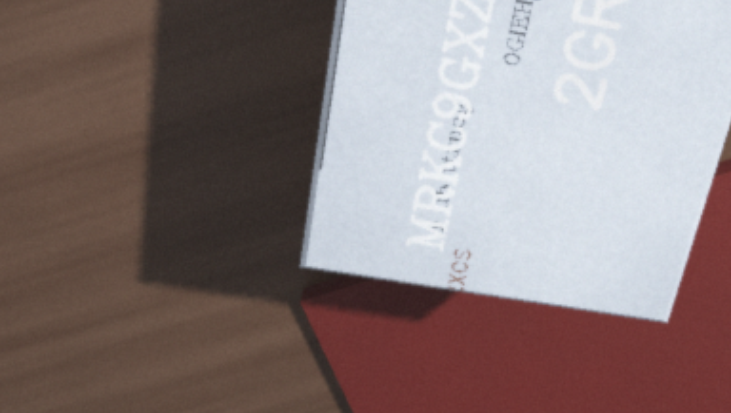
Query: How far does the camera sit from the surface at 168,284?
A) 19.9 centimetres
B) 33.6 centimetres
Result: A) 19.9 centimetres
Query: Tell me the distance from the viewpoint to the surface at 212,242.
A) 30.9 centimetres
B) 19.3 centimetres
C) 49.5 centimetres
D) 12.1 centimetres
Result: B) 19.3 centimetres
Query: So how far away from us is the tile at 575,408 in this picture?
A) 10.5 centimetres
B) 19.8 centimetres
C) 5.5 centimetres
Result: B) 19.8 centimetres
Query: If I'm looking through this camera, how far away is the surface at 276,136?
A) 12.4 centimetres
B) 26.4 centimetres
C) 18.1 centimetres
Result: C) 18.1 centimetres
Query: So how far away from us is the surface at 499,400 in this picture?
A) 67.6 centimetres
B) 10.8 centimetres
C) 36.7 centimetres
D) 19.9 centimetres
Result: D) 19.9 centimetres
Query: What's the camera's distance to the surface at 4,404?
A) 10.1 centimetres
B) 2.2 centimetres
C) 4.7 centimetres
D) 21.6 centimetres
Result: D) 21.6 centimetres
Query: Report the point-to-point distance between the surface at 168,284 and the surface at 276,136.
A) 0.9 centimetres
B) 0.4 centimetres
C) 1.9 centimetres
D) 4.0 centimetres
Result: D) 4.0 centimetres
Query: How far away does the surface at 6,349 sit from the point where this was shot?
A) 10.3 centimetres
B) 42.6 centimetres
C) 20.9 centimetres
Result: C) 20.9 centimetres
